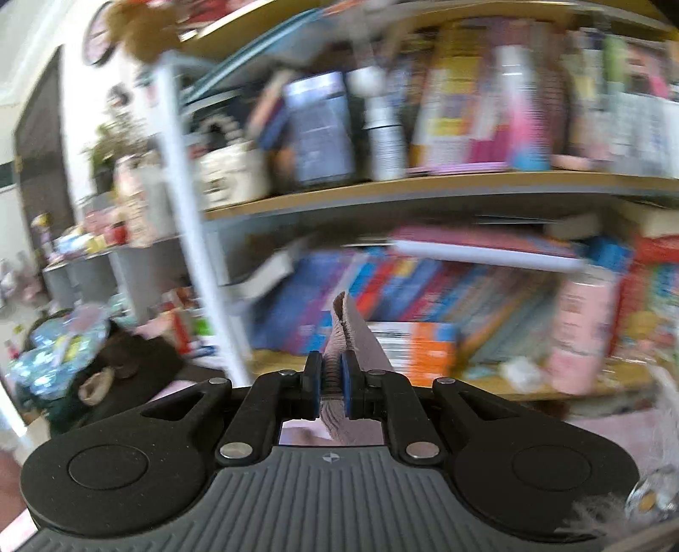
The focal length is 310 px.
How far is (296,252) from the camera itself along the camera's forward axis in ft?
1.594

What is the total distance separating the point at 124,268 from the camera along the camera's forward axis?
0.719 meters

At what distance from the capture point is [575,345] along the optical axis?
0.298m

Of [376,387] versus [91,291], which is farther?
[91,291]

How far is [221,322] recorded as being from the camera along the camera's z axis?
495 millimetres

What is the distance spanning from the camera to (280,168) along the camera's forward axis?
44.2 cm

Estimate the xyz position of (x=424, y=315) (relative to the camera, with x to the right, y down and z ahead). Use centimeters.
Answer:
(14.0, 4.8, 44.7)

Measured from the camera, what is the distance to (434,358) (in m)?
0.403

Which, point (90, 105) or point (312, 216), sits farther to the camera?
point (90, 105)

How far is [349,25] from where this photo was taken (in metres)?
0.296

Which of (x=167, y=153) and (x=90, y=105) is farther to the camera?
(x=90, y=105)

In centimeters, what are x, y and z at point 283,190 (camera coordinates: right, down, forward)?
(-6.4, -13.4, 44.5)

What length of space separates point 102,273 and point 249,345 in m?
0.819

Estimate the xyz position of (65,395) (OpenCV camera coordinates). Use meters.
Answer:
(-0.533, 0.230, 0.448)

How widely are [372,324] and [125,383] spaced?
0.511m

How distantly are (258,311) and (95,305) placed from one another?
1.590 feet

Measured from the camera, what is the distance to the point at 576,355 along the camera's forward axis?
0.299m

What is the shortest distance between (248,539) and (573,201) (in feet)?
1.753

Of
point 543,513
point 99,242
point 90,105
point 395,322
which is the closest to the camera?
point 543,513

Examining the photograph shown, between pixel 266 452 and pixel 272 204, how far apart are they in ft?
1.247

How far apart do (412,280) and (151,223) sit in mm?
431

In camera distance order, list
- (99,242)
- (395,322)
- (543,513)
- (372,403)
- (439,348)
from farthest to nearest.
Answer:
(99,242)
(395,322)
(439,348)
(372,403)
(543,513)

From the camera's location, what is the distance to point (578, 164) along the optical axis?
259mm
